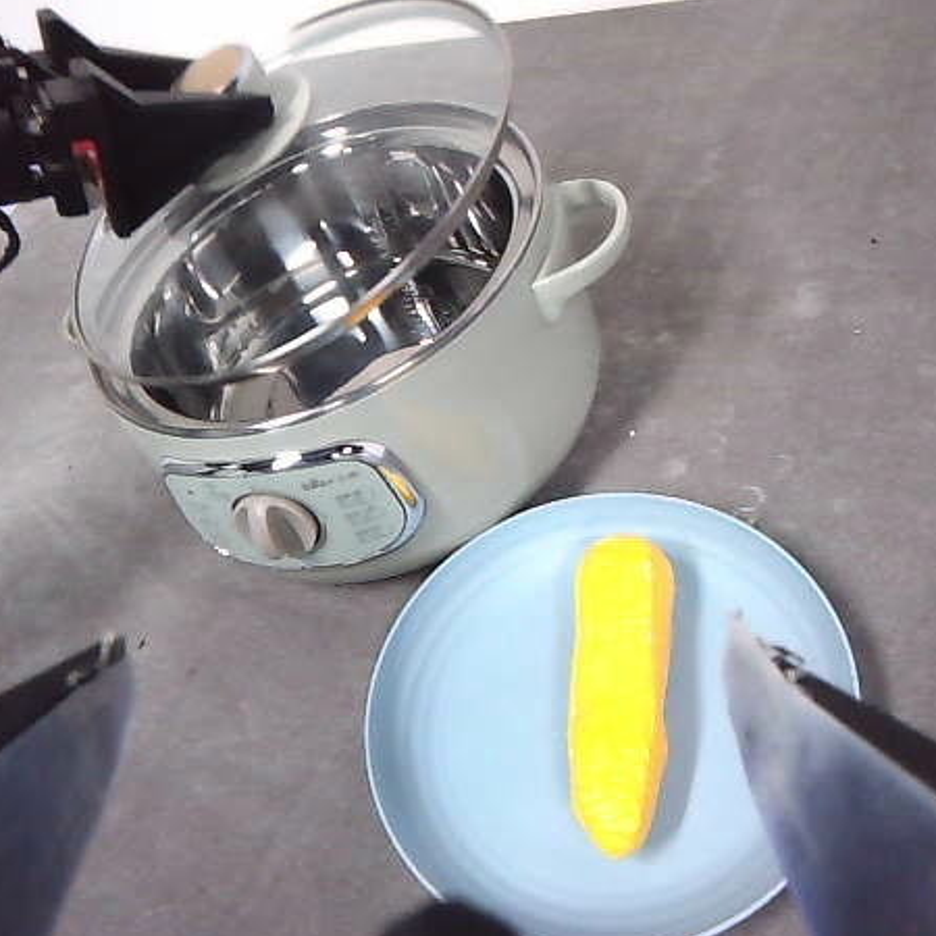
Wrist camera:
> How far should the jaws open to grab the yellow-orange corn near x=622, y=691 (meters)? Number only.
0.036
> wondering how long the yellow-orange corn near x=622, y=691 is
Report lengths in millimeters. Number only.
129
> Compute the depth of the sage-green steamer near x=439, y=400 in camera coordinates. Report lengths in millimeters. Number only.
391
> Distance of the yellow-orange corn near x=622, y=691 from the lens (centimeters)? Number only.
36.2
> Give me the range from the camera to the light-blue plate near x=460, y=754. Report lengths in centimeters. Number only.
40.5
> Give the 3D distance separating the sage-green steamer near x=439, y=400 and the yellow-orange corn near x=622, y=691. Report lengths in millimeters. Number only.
138
